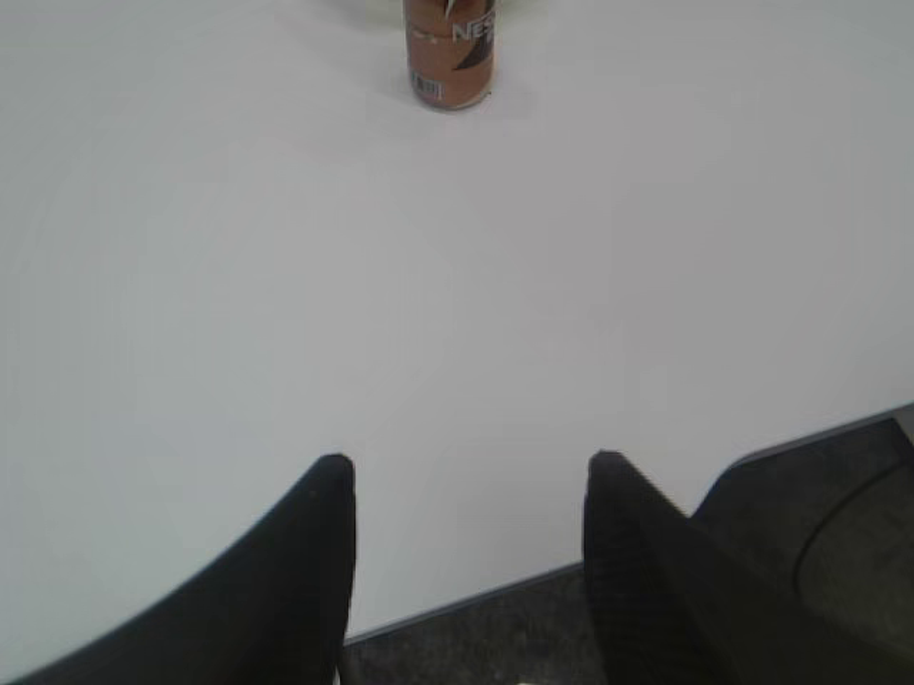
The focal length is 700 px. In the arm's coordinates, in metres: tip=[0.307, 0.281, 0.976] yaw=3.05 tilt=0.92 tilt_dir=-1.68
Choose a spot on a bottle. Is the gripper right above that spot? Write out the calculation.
Bottle: at (449, 32)
Going straight down, the gripper lands at: (450, 655)
Gap right in the picture ≈ -0.008 m
Gap up in the picture ≈ 0.338 m
Picture right, in the arm's axes = (cos(yaw), sin(yaw)) = (cos(3.05), sin(3.05)) = (-0.996, 0.091)
Picture up, in the arm's axes = (-sin(yaw), cos(yaw)) = (-0.091, -0.996)
Move = gap right * picture right + gap up * picture up = -0.008 * (-0.996, 0.091) + 0.338 * (-0.091, -0.996) = (-0.023, -0.337) m
Target = tip + move = (0.307, 0.281) + (-0.023, -0.337) = (0.284, -0.056) m
Distance to move = sqrt((-0.023)^2 + (-0.337)^2) = 0.338 m
Lined up (within 0.02 m)? 0.338 >= 0.02, so no
